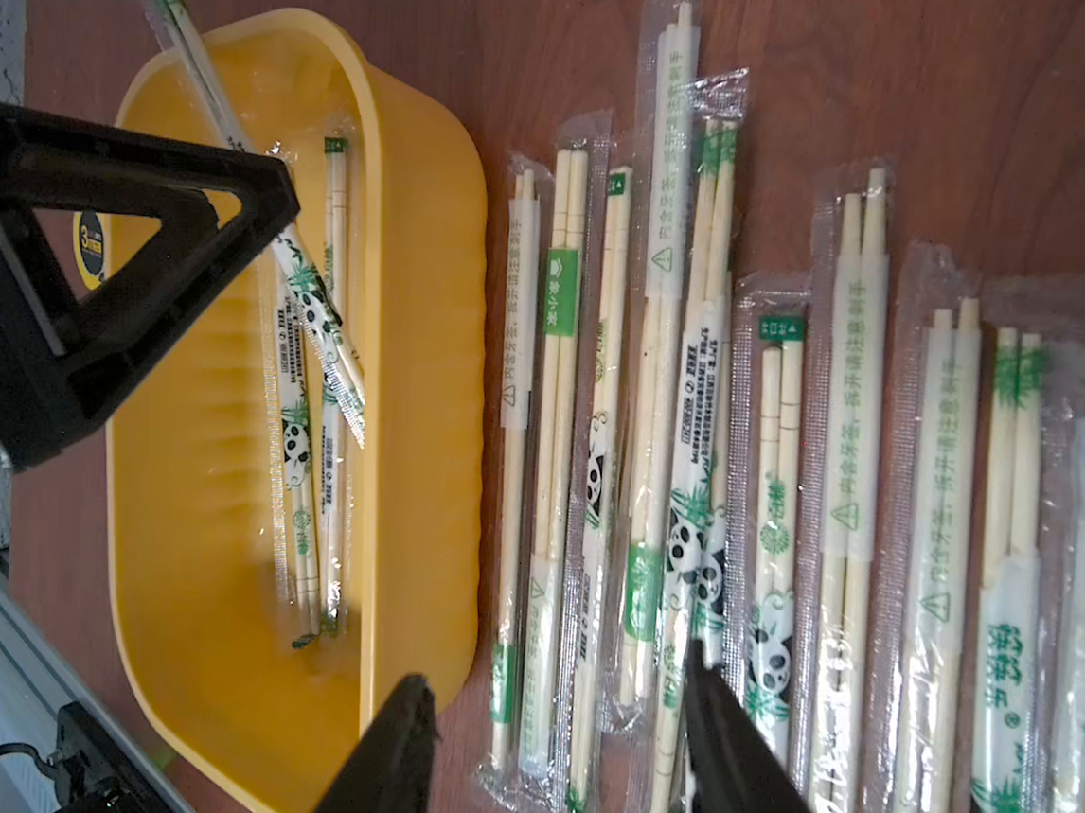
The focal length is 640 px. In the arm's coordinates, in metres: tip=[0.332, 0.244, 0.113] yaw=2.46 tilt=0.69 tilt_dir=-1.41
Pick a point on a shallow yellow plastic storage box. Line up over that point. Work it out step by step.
Shallow yellow plastic storage box: at (257, 709)
Spot straight below the gripper: (760, 543)
Gap right in the image ≈ -0.196 m
Gap up in the image ≈ -0.089 m
Image right, in the arm's axes = (cos(yaw), sin(yaw)) = (cos(2.46), sin(2.46)) = (-0.777, 0.630)
Image up, in the arm's axes = (-sin(yaw), cos(yaw)) = (-0.630, -0.777)
Move = gap right × image right + gap up × image up = -0.196 × (-0.777, 0.630) + (-0.089) × (-0.630, -0.777) = (0.208, -0.054) m
Goal = tip + move = (0.332, 0.244) + (0.208, -0.054) = (0.540, 0.190) m
Distance to move = √(0.208² + (-0.054)²) = 0.215 m
Lined up to begin with (within 0.02 m)? 0.215 ≥ 0.02, so no
